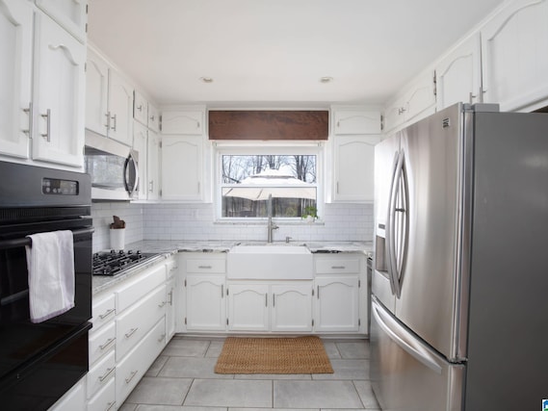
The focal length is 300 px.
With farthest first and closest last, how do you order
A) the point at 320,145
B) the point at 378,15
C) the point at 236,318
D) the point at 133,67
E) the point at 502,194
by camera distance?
the point at 320,145 > the point at 236,318 > the point at 133,67 > the point at 378,15 > the point at 502,194

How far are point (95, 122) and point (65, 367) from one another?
4.59 feet

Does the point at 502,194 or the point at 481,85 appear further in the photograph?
the point at 481,85

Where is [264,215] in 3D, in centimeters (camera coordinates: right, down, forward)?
(-12, 11, 356)

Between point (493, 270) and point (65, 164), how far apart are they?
5.79ft

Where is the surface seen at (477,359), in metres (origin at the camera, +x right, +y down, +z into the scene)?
(0.80, 0.61, 1.23)

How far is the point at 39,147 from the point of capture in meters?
1.06

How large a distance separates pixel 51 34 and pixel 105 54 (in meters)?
1.00

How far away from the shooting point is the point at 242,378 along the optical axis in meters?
2.21

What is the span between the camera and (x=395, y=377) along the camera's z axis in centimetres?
163

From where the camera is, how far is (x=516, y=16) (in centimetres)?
149

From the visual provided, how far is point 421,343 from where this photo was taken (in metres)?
1.40

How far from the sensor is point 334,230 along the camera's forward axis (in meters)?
3.43

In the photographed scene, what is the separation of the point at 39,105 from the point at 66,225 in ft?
1.48

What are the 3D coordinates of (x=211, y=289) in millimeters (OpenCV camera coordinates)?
(-583, 777, 2789)

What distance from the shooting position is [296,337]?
2.84 meters

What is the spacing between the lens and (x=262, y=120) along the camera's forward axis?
124 inches

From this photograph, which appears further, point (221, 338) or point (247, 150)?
point (247, 150)

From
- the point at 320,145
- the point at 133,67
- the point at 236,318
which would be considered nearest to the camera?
the point at 133,67

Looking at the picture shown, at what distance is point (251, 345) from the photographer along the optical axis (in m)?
2.69

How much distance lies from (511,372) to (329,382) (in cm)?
125

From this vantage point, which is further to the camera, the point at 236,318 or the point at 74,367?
the point at 236,318

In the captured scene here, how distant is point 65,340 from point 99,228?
1530 mm
